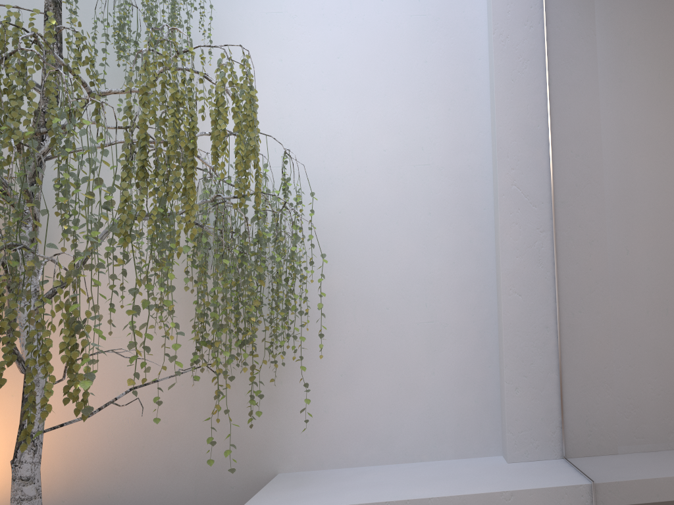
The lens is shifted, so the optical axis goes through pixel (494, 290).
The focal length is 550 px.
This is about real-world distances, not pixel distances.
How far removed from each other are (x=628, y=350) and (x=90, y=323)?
267cm

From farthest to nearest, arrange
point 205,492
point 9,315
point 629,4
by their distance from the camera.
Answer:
point 205,492 → point 629,4 → point 9,315

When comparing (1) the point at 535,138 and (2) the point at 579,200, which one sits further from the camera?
(1) the point at 535,138

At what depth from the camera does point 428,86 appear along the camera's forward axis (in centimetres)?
313

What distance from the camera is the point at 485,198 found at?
3.11m

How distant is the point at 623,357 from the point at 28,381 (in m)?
1.77

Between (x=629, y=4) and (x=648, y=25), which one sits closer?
(x=648, y=25)

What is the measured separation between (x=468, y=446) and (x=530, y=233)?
1.18m

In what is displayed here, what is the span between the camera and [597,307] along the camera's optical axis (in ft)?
7.32

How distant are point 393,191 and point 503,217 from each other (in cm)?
64

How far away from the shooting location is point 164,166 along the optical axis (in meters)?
1.86

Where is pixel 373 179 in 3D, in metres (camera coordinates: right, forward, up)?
(-0.67, 3.04, 0.61)

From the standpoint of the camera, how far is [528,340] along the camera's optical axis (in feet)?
9.43

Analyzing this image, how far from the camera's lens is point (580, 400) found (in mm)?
2500

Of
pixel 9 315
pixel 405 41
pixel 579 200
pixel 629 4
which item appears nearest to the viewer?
pixel 9 315

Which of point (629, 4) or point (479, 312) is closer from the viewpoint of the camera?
point (629, 4)

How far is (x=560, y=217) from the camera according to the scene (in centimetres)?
279

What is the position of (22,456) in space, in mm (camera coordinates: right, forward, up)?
(-1862, 2207, -663)

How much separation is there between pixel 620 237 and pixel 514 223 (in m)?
1.04

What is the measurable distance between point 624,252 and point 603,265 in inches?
9.4

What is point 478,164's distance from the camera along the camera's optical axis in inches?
123

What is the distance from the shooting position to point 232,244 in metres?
2.15

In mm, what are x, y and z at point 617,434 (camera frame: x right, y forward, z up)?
(467, 2034, -534)
